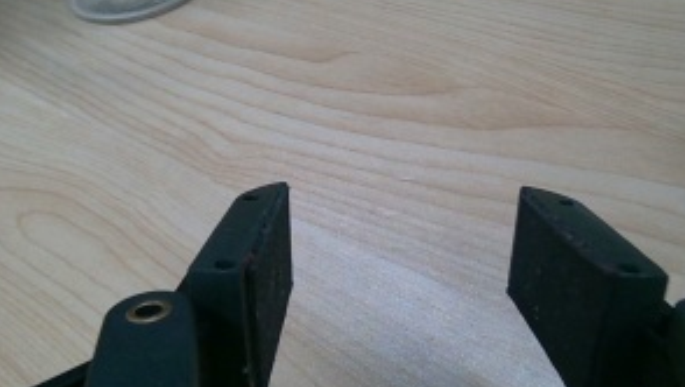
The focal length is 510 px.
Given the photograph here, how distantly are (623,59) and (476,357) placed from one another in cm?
13.9

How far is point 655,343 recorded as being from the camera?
0.067 m

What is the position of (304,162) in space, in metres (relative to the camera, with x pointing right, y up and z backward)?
(-0.013, 0.011, -0.178)

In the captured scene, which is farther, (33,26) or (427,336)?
(33,26)

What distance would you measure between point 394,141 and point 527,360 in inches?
3.41

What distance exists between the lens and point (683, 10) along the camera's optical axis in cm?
21.1

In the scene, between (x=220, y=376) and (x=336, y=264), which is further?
(x=336, y=264)

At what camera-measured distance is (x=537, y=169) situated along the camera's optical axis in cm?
16.3

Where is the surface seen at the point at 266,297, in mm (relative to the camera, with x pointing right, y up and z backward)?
(-12, -17, -82)

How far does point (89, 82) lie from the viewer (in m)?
0.225

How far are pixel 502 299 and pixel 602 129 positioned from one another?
78 millimetres

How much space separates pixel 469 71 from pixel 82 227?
0.498 ft

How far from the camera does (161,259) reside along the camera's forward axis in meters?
0.158

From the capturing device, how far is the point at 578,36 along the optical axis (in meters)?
0.207

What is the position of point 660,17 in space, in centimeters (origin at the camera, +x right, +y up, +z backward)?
(13.4, 7.4, -21.0)

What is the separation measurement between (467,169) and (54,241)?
0.137m

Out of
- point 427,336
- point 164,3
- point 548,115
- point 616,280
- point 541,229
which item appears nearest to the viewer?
point 616,280

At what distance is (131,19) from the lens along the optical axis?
0.838ft

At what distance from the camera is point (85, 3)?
0.818 ft

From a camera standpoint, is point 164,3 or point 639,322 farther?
point 164,3

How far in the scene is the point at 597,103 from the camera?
0.180 meters

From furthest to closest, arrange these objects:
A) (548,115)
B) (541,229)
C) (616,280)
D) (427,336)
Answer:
1. (548,115)
2. (427,336)
3. (541,229)
4. (616,280)

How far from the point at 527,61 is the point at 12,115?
0.213 m
